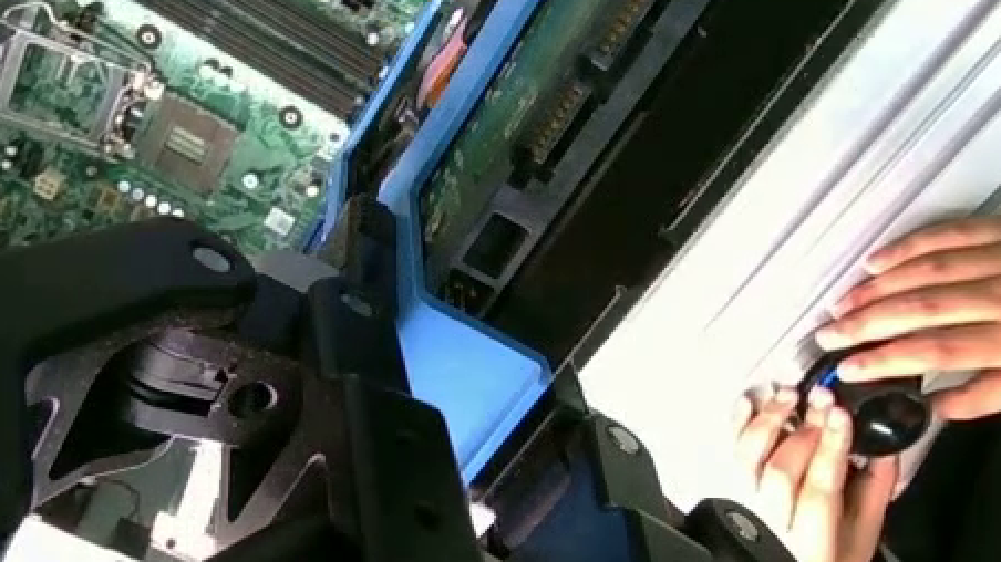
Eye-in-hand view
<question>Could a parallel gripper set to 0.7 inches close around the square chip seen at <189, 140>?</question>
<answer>no</answer>
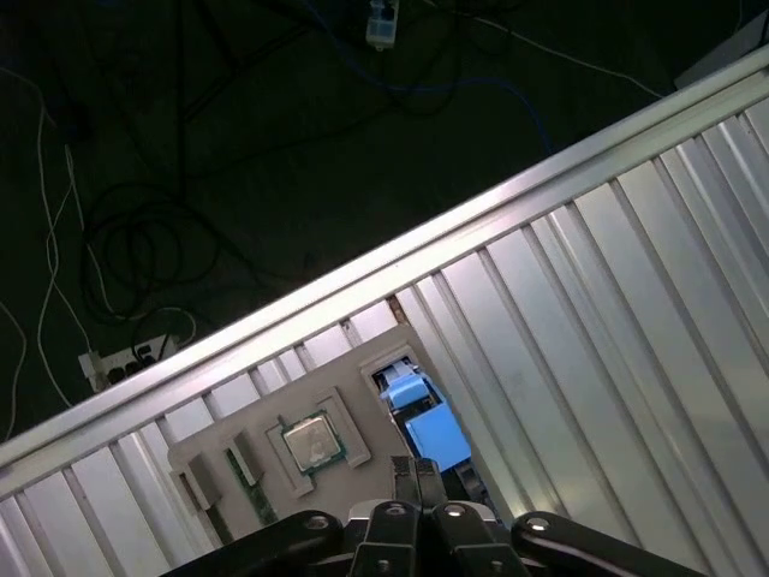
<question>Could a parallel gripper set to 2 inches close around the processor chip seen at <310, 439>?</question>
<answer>yes</answer>
